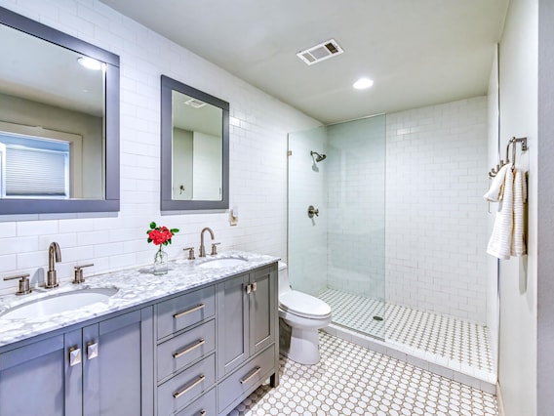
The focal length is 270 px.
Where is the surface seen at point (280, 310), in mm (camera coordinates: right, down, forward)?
(23, 848, 2217)

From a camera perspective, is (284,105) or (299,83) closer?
(299,83)

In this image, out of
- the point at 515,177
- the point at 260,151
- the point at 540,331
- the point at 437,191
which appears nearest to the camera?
the point at 540,331

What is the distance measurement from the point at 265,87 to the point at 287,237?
1595mm

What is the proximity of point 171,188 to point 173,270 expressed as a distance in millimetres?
587

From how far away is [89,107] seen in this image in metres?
1.44

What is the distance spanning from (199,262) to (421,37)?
2.17m

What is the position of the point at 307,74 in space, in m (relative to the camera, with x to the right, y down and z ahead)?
(0.27, -1.17, 2.36)

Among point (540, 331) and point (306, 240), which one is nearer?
point (540, 331)

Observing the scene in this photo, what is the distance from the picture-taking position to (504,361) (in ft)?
5.51

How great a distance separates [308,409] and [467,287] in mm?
2298

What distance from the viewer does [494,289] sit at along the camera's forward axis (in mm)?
2149

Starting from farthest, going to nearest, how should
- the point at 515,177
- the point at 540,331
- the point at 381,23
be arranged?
the point at 381,23 → the point at 515,177 → the point at 540,331

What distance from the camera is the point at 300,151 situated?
3172 mm

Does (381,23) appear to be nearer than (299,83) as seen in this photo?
Yes

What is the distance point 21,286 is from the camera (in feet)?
3.80

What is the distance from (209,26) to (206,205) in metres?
1.23

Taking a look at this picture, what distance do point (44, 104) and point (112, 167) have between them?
42 cm

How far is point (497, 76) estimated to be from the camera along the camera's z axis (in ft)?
6.46

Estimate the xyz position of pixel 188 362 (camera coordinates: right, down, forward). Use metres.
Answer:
(-0.45, 0.78, 1.33)

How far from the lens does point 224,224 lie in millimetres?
2265

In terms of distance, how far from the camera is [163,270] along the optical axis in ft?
5.07

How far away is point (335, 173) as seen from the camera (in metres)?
3.37
